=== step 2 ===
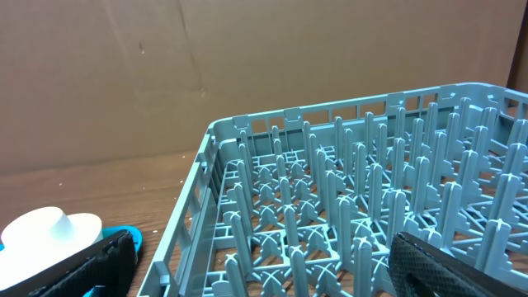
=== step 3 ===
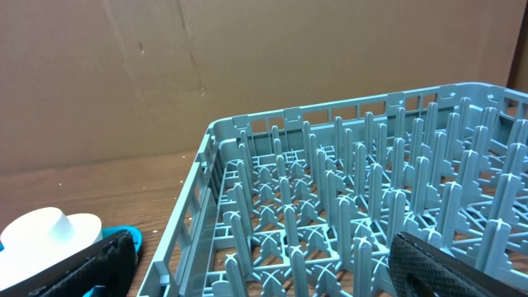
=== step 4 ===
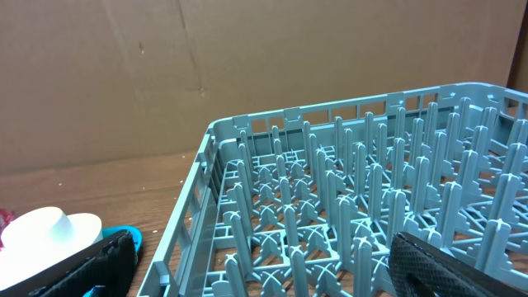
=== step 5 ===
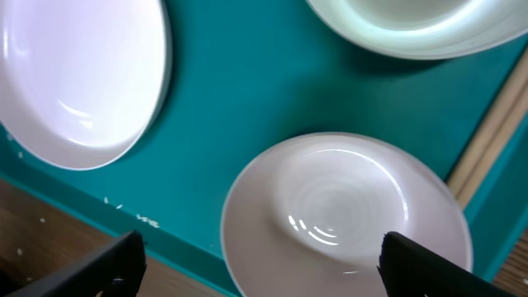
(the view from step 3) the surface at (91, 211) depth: 476 mm
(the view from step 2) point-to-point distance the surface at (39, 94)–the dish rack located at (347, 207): 704 mm
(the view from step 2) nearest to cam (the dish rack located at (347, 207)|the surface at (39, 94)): the dish rack located at (347, 207)
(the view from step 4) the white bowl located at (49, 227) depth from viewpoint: 301 mm
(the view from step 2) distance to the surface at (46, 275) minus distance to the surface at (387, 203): -291 mm
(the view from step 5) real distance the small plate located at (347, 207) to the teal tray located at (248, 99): 95 mm
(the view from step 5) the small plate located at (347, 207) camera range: 172 mm
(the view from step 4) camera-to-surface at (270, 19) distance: 531 mm
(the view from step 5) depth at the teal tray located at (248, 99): 178 mm
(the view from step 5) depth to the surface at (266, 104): 176 mm
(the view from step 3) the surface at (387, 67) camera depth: 575 mm
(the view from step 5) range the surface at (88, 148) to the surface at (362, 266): 230 mm
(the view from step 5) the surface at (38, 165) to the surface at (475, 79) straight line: 353 mm
